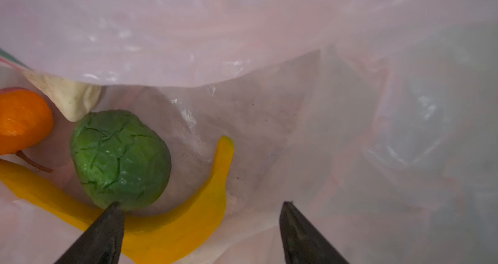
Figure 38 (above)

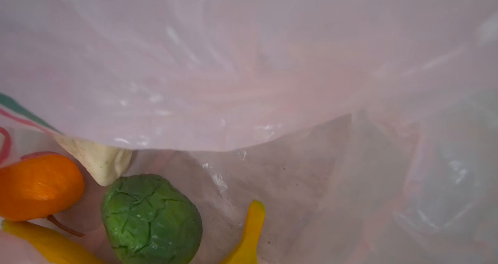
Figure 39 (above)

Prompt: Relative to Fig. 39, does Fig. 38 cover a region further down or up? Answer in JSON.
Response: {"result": "down"}

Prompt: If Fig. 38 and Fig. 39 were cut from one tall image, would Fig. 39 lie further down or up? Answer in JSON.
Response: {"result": "up"}

